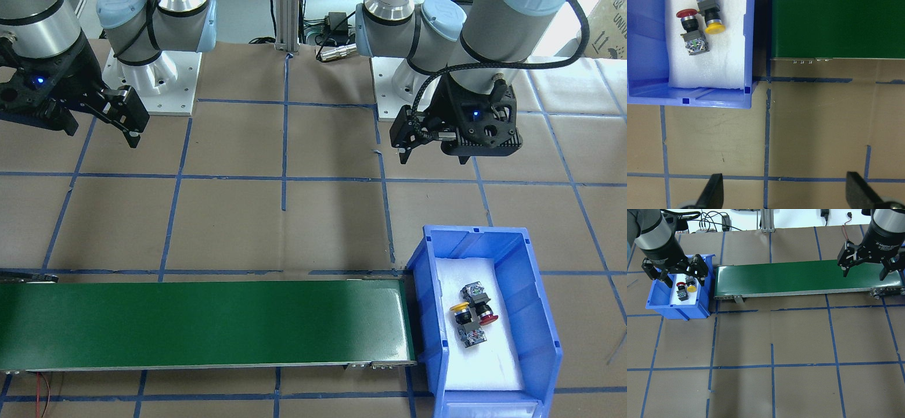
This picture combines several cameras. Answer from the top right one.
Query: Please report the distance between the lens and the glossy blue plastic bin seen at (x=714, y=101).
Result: The depth is 31.3 cm.
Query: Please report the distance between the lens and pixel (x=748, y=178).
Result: The depth is 48.1 cm.
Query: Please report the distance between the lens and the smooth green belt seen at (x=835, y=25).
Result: The depth is 35.1 cm.
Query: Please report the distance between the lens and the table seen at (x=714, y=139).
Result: The depth is 46.3 cm.
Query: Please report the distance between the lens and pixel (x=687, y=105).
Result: The depth is 30.7 cm.
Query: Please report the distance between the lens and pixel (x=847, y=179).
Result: The depth is 14.2 cm.
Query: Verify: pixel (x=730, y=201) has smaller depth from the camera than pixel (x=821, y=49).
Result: No
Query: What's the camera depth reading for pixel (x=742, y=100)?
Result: Pixel (x=742, y=100) sits about 31.0 cm away.
